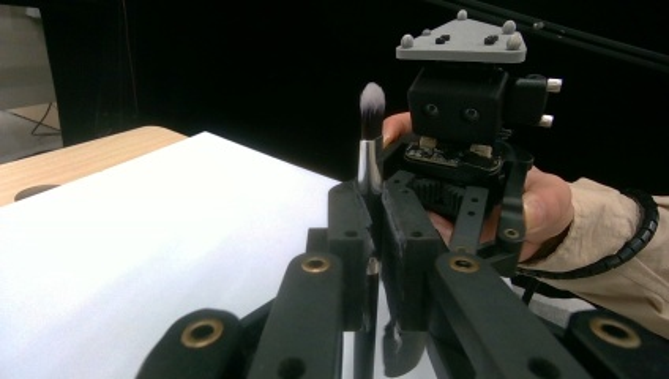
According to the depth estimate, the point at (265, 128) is 51.6 inches from the camera.
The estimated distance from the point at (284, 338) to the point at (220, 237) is 12.6 inches.
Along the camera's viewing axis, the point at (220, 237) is 13.8 inches out.
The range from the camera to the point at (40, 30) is 53.7 inches.
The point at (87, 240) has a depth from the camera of 11.8 inches.
